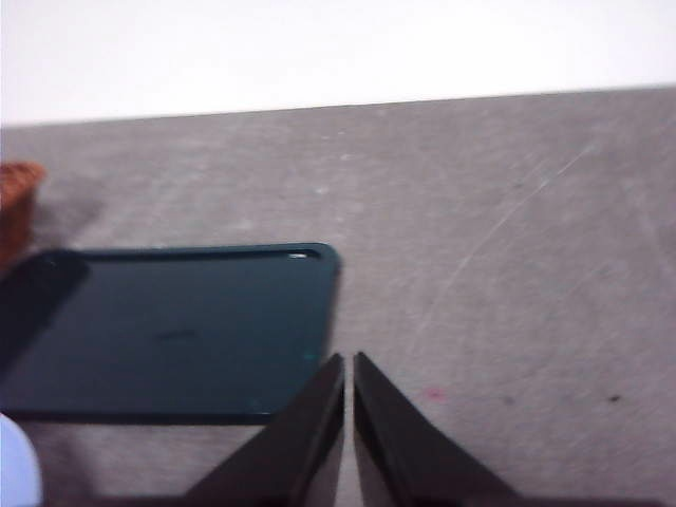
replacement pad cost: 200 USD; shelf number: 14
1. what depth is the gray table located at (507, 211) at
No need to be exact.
404 mm
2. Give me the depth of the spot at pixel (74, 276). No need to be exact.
376 mm
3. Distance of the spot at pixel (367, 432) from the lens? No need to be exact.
91 mm
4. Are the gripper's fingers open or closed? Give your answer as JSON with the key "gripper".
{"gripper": "closed"}
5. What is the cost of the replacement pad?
200 USD
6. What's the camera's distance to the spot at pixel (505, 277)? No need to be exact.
332 mm
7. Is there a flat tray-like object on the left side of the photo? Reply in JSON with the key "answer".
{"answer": "yes"}
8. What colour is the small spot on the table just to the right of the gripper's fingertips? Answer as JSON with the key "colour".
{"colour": "red"}
